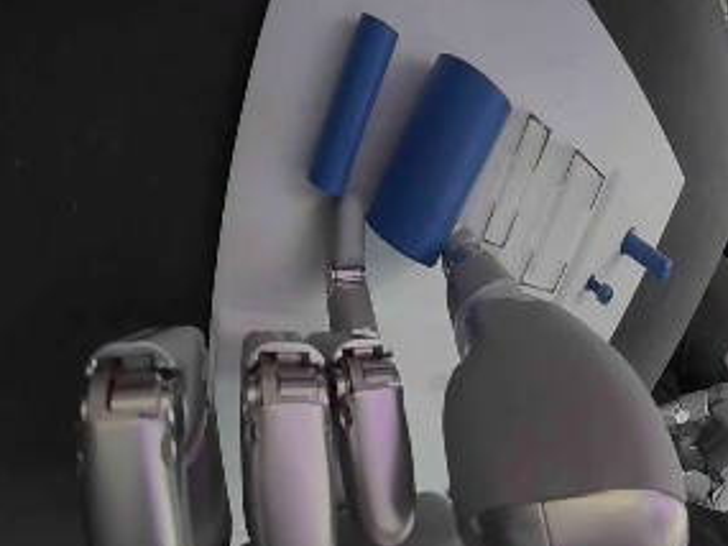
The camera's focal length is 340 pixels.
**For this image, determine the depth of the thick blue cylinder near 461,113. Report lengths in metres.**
The thick blue cylinder near 461,113 sits about 0.110 metres away.

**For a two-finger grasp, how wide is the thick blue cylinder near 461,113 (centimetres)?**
About 3.0 centimetres, judging by the image.

